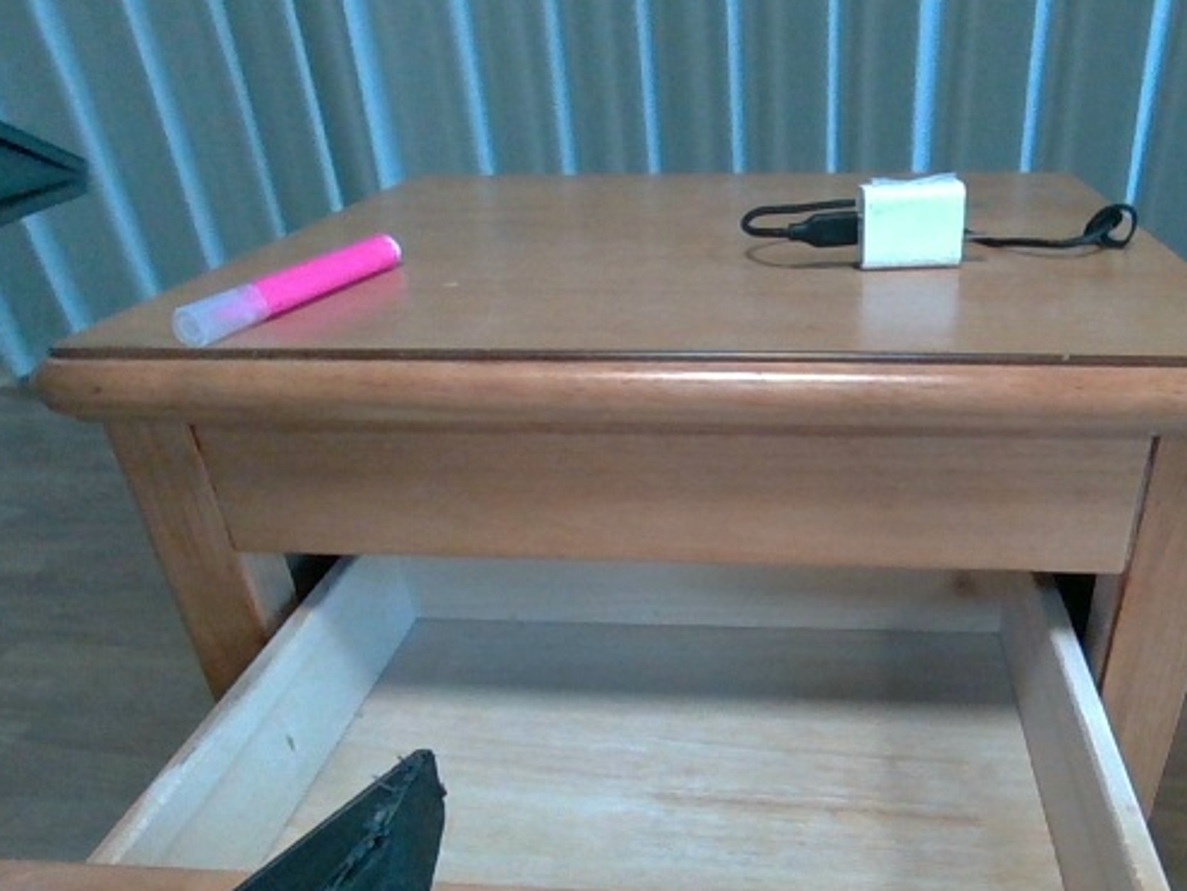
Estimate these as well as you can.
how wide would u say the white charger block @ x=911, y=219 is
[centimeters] 4.8 centimeters wide.
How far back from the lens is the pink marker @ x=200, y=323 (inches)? Roughly 14.7 inches.
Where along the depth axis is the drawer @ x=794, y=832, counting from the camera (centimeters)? That's 42.0 centimeters.
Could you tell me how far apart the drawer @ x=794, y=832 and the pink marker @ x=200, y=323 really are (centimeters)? They're about 32.1 centimeters apart.
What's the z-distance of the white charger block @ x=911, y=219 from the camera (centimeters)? The white charger block @ x=911, y=219 sits about 44.4 centimeters away.
